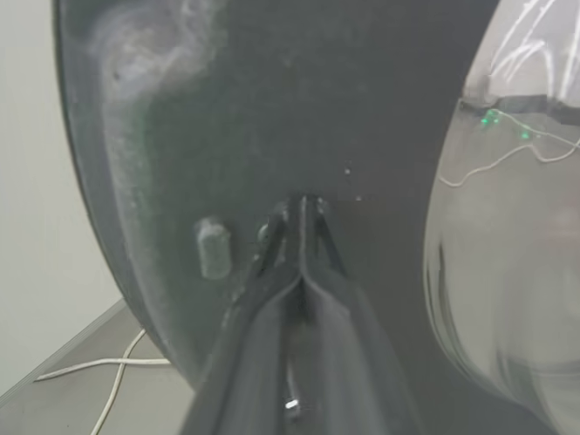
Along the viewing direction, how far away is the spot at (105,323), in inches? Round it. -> 35 in
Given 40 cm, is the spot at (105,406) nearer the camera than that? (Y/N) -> N
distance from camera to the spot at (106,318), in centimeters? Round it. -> 83 cm
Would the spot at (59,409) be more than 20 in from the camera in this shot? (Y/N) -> Y
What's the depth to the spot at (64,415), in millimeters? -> 764 mm
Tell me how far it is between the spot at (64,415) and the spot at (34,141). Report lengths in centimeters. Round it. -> 47 cm
